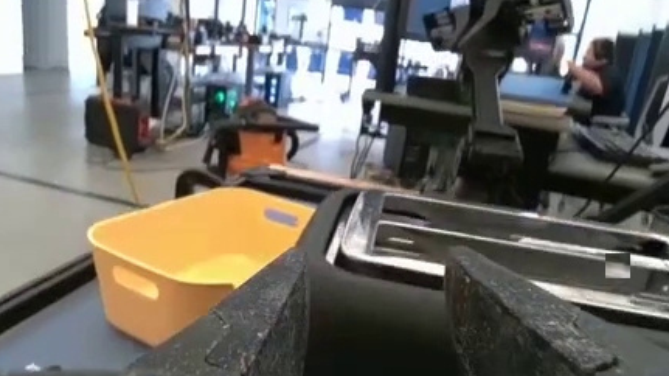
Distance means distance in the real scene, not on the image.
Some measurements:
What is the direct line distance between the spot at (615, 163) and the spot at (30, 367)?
1.13 meters
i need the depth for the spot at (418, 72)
1.20 meters
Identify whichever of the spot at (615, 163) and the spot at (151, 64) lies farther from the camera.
the spot at (151, 64)
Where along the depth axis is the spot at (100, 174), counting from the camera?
3.37 meters
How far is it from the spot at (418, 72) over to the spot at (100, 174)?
2.80 meters
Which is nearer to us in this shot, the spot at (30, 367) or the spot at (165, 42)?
the spot at (30, 367)
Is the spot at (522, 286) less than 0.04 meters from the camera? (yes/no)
no
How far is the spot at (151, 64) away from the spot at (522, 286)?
4.31 meters
